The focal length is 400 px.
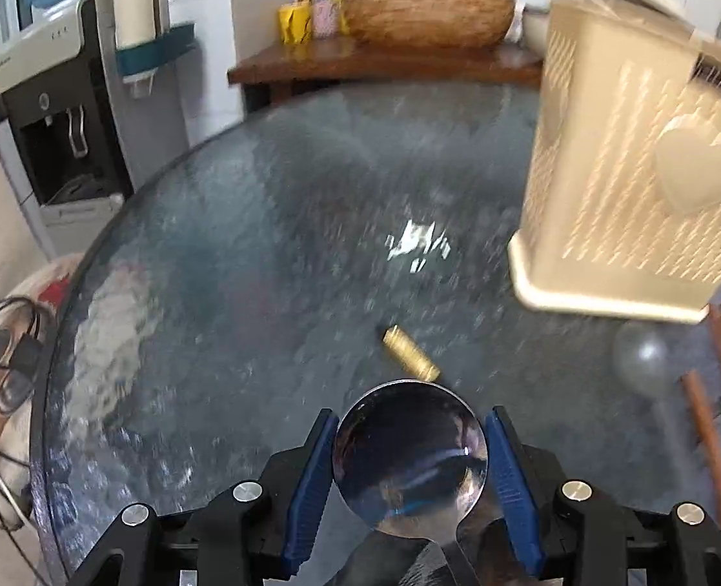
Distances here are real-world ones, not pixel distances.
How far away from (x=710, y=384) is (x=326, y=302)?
0.723ft

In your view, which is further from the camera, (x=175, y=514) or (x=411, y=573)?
(x=411, y=573)

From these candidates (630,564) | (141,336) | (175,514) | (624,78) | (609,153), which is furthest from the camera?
(141,336)

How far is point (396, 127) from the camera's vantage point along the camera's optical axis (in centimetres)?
38.5

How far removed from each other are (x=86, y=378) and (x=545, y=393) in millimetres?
242

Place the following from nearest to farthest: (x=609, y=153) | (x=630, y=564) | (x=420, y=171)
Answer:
(x=630, y=564) < (x=609, y=153) < (x=420, y=171)

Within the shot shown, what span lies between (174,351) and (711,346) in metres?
0.309

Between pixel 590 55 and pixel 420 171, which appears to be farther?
pixel 420 171

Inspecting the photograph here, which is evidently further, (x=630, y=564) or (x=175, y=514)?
(x=175, y=514)

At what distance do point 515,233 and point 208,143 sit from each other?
1.082 ft

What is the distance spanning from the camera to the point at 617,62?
10.2 centimetres

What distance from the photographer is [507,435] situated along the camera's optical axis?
9.5 cm

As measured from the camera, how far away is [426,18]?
60.4 cm

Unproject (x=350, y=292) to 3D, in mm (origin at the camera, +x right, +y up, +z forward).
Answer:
(-6, 1, 216)

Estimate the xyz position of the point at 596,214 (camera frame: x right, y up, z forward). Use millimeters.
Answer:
(105, 37, 153)

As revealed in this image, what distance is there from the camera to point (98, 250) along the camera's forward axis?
26.9 centimetres

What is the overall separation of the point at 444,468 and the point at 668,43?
169mm

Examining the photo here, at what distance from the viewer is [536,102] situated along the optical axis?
0.470 m

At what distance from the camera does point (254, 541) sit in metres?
0.065

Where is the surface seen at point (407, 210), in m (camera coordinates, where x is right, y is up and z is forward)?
(0.032, 0.058, 0.270)

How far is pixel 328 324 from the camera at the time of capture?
0.200 m

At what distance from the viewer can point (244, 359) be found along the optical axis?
187mm

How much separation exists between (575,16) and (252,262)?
0.214 meters
